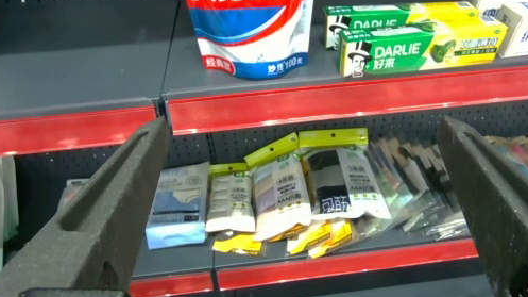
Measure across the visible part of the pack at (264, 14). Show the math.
Real size ≈ 12.9 cm
Edge pixels: (190, 14), (310, 14)
Size in pixels = 310 − 190 = 120 px
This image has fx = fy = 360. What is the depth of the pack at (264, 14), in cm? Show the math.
Depth = focal length × real size / size in pixels = 360 × 12.9 / 120 = 38.7 cm
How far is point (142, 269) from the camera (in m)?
0.680
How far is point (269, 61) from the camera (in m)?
0.389
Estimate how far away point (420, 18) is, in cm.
42.7
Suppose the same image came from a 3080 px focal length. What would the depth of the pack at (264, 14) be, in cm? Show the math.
Depth = focal length × real size / size in pixels = 3080 × 12.9 / 120 = 331.1 cm
